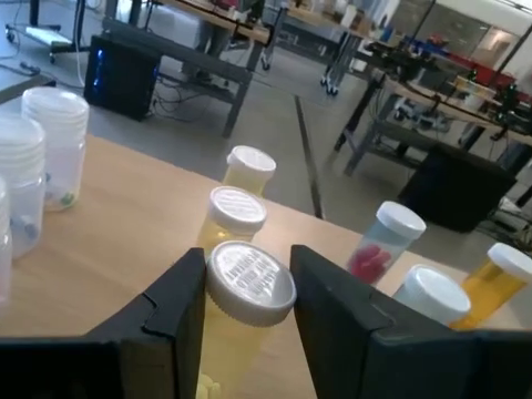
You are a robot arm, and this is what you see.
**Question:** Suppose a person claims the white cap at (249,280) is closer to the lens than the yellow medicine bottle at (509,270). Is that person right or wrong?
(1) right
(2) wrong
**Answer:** (1)

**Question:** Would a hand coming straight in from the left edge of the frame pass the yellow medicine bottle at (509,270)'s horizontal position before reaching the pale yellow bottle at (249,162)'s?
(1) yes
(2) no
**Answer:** (2)

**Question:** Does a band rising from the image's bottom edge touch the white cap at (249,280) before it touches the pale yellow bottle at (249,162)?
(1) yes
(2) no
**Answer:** (1)

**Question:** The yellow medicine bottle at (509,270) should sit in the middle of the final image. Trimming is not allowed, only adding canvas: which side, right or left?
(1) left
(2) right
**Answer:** (2)

